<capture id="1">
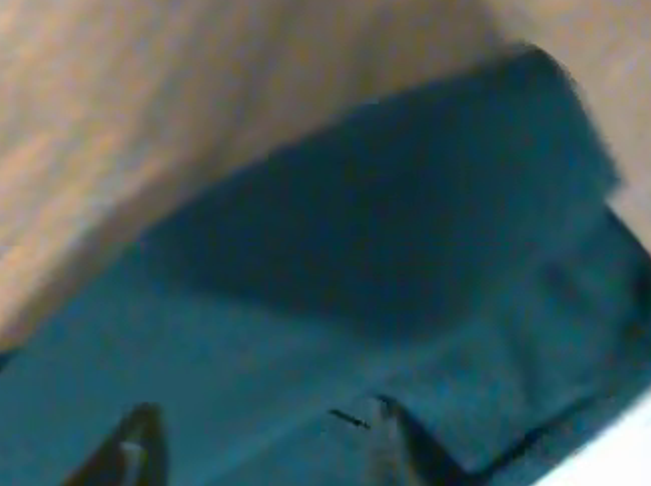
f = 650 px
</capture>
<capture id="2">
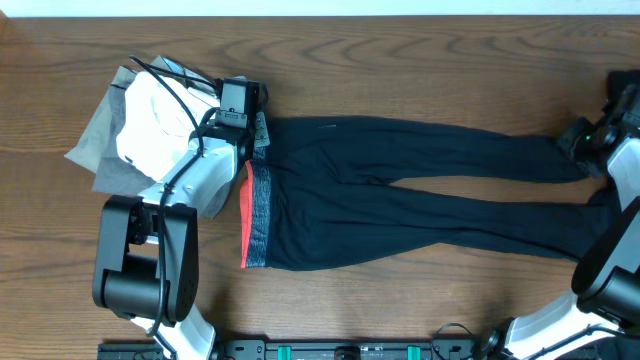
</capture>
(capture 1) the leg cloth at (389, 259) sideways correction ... right by 1.1 in
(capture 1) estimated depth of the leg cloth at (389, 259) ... 5.9 in
